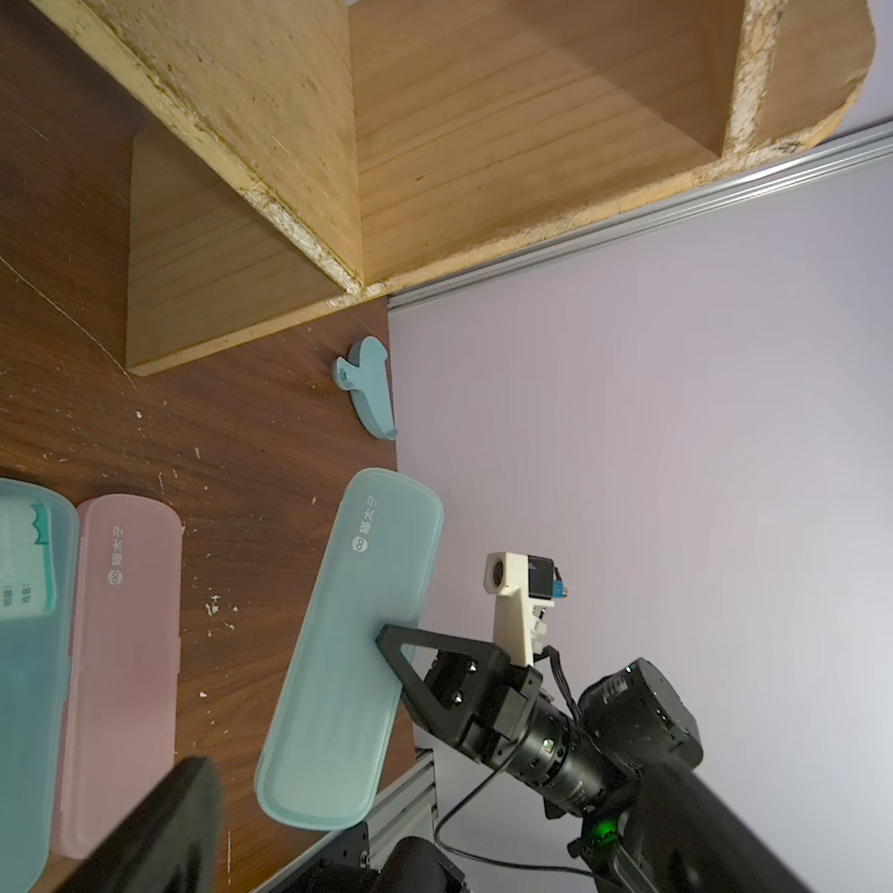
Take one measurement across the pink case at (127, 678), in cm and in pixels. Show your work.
True span: about 7.1 cm
Opposite edges: (71, 674), (177, 682)
Span in the image = sqrt((177 - 71)^2 + (682 - 674)^2) = 106 px
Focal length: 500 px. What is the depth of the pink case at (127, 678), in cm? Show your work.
Distance = focal length * true span / span in the image = 500 * 7.1 / 106 = 33.5 cm
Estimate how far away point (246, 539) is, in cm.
49.0
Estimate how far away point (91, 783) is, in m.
0.320
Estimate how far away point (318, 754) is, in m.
0.309
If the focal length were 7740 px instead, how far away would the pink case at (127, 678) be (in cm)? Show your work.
Distance = focal length * true span / span in the image = 7740 * 7.1 / 106 = 518.4 cm
